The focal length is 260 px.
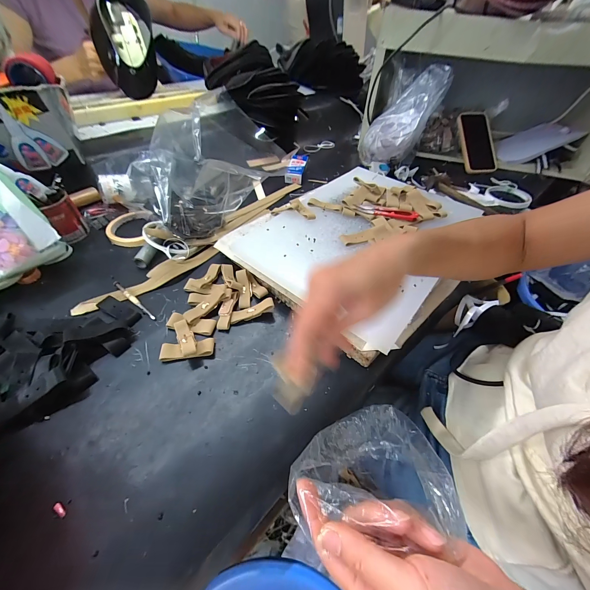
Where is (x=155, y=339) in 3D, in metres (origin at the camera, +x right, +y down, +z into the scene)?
(-0.176, 0.056, 0.327)

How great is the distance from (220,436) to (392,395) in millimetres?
298

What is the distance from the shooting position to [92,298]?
35.8 cm

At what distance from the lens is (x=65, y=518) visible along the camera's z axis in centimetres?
21.2

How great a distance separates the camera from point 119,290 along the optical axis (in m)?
0.37

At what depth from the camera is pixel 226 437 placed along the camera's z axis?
0.827ft

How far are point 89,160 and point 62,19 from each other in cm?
71.0

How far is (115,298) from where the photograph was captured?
356mm

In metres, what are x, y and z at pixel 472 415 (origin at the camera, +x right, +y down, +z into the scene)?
(0.208, 0.141, 0.305)

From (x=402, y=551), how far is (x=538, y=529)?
0.19 metres

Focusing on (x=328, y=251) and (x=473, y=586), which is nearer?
(x=473, y=586)

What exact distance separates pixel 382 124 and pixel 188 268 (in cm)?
51.8

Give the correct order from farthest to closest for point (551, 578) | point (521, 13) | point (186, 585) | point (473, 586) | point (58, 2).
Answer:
1. point (58, 2)
2. point (521, 13)
3. point (551, 578)
4. point (186, 585)
5. point (473, 586)

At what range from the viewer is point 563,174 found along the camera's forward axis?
2.165 ft

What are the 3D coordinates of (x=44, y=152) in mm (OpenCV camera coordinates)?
(-412, -234, 427)

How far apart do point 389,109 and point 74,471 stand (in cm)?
82.0

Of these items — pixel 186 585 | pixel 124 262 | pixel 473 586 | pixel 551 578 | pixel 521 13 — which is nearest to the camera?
pixel 473 586

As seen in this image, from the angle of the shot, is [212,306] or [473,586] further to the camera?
[212,306]

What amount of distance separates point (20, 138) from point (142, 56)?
0.50 meters

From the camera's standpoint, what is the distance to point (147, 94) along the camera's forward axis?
2.334 ft

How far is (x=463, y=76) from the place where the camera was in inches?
25.28

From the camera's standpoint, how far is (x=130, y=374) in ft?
0.97

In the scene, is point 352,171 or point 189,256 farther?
point 352,171
